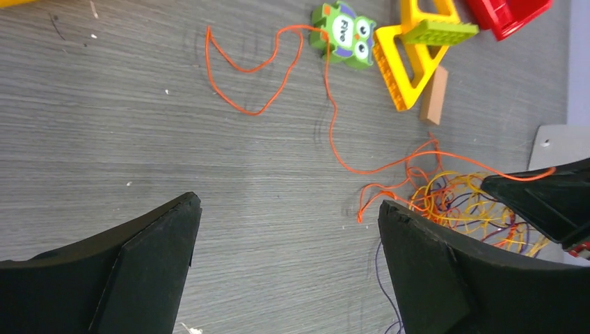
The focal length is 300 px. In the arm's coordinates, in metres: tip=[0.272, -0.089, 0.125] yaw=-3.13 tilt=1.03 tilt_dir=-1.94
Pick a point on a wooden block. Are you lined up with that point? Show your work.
Wooden block: at (433, 100)
Spot straight below the gripper: (217, 196)
Gap right in the image ≈ 0.267 m
Gap up in the image ≈ 0.114 m
Image right, in the arm's axes = (cos(yaw), sin(yaw)) = (cos(-3.13), sin(-3.13)) = (-1.000, -0.012)
Image up, in the arm's axes = (-sin(yaw), cos(yaw)) = (0.012, -1.000)
Move = gap right · image right + gap up · image up = 0.267 · (-1.000, -0.012) + 0.114 · (0.012, -1.000) = (-0.266, -0.117) m
Goal = tip + move = (0.272, -0.089) + (-0.266, -0.117) = (0.006, -0.206) m
Length of the move = √((-0.266)² + (-0.117)²) = 0.291 m
Lined up (within 0.02 m)? 0.291 ≥ 0.02, so no
